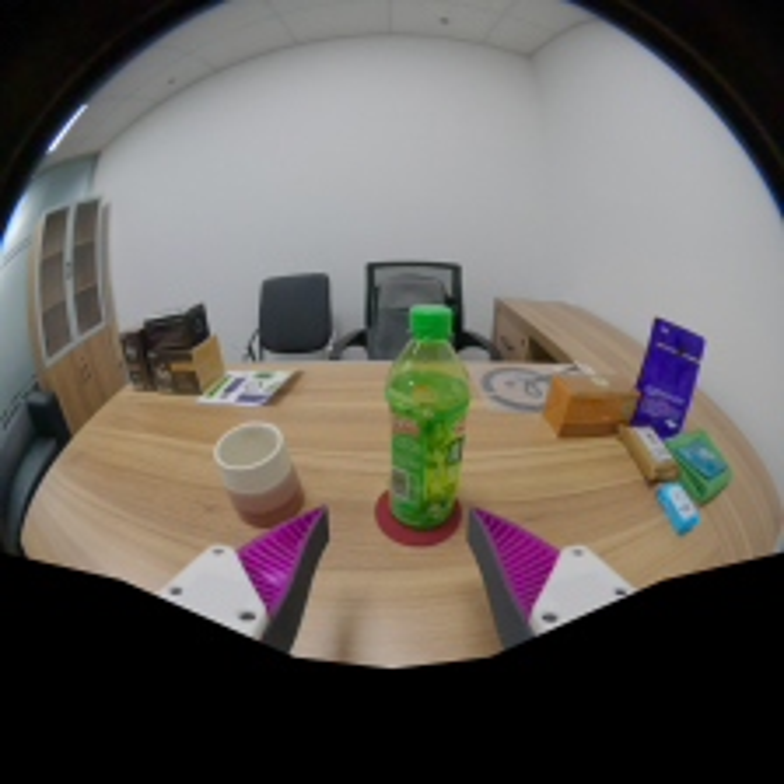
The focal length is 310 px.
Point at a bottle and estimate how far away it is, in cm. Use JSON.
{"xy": [425, 425], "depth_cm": 21.3}
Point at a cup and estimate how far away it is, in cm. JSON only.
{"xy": [253, 467], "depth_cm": 24.1}
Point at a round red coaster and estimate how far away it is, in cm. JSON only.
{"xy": [418, 537], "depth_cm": 26.7}
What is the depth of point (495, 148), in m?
1.20
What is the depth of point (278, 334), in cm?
139.3
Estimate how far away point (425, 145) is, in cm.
120.1
